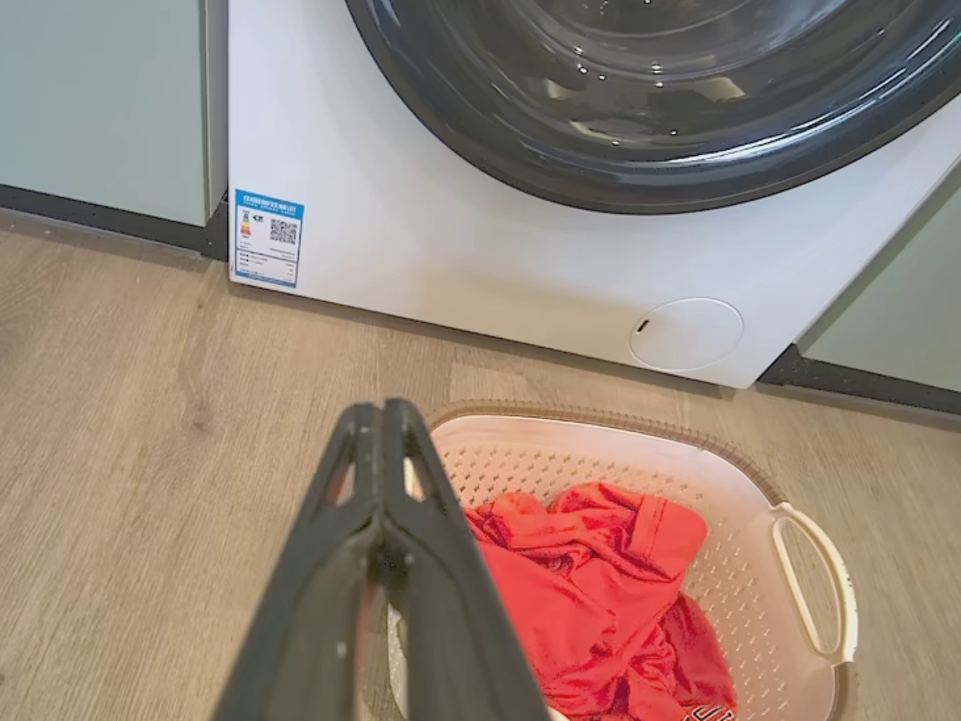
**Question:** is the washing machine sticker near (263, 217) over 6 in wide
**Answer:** no

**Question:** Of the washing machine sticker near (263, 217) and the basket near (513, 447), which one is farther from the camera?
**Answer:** washing machine sticker

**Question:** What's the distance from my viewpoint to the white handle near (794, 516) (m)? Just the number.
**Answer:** 0.454

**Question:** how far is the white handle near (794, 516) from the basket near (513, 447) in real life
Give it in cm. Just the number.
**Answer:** 20.4

